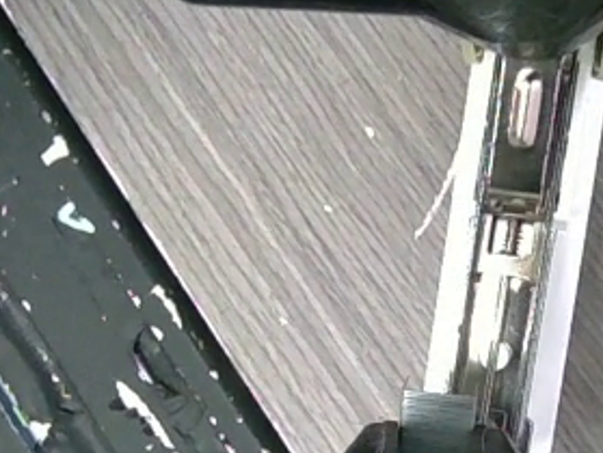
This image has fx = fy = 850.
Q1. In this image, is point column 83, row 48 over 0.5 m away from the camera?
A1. No.

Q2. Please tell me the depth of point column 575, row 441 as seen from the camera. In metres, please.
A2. Point column 575, row 441 sits about 0.201 m away.

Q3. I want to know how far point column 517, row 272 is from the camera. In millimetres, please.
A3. It's about 161 mm away.

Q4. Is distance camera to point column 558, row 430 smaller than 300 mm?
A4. Yes.

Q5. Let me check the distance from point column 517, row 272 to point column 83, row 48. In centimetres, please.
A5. I get 15.8 cm.

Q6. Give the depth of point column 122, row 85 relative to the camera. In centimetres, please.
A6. Around 26.0 cm.

